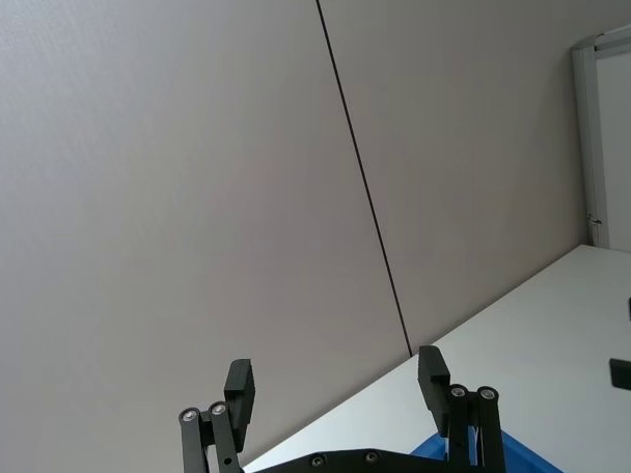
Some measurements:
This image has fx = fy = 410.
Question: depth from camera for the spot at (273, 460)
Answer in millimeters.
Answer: 490 millimeters

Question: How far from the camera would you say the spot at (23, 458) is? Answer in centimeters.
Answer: 39.6 centimeters

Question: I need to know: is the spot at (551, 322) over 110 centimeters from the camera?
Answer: No

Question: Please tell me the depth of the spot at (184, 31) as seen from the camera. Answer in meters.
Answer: 0.413 meters

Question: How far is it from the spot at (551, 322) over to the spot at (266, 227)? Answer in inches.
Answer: 17.4 inches

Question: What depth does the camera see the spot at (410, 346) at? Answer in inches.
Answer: 24.0 inches

